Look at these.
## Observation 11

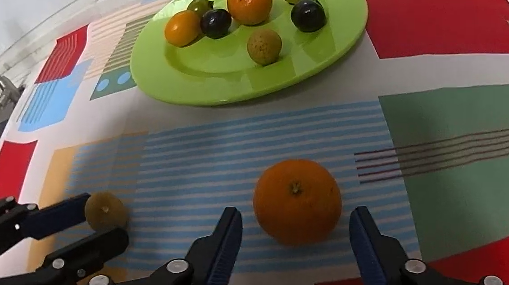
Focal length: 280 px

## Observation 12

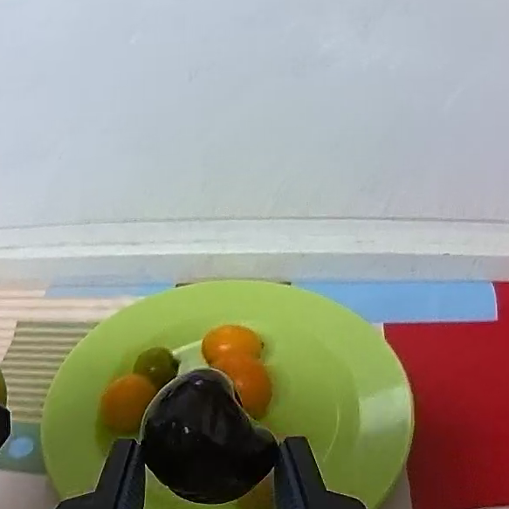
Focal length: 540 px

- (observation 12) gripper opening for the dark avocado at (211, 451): 2.5 cm
